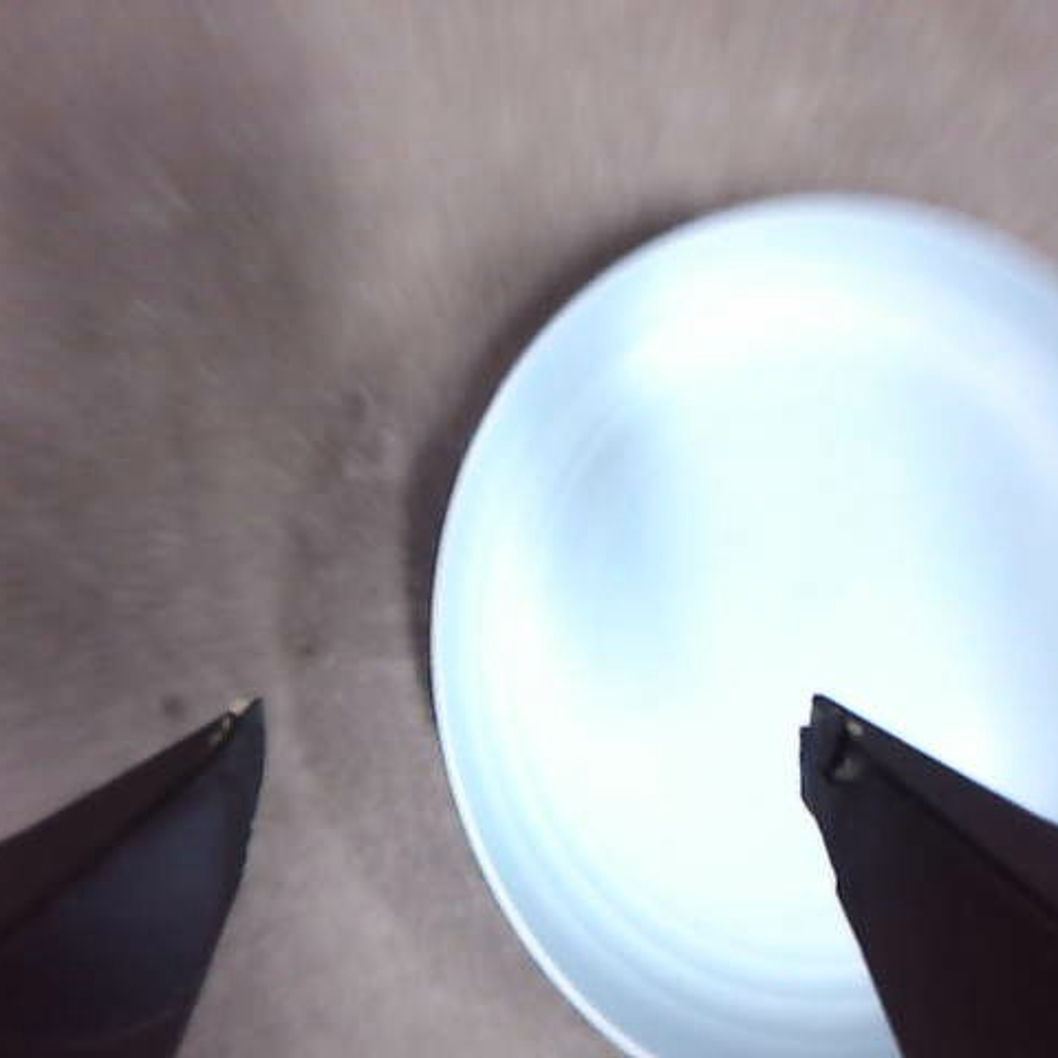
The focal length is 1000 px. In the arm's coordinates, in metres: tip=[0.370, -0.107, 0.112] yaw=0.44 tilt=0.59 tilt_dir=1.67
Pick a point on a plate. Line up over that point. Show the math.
Plate: pixel (834, 446)
Going straight down, the gripper lands at: (456, 734)
Gap right in the picture ≈ 0.099 m
Gap up in the picture ≈ 0.071 m
Picture right, in the arm's axes = (cos(yaw), sin(yaw)) = (cos(0.44), sin(0.44)) = (0.905, 0.426)
Picture up, in the arm's axes = (-sin(yaw), cos(yaw)) = (-0.426, 0.905)
Move = gap right × picture right + gap up × picture up = 0.099 × (0.905, 0.426) + 0.071 × (-0.426, 0.905) = (0.059, 0.106) m
Goal = tip + move = (0.370, -0.107) + (0.059, 0.106) = (0.429, -0.001) m
Length of the move = √(0.059² + 0.106²) = 0.121 m
Lined up before moving (within 0.02 m)? 0.121 ≥ 0.02, so no
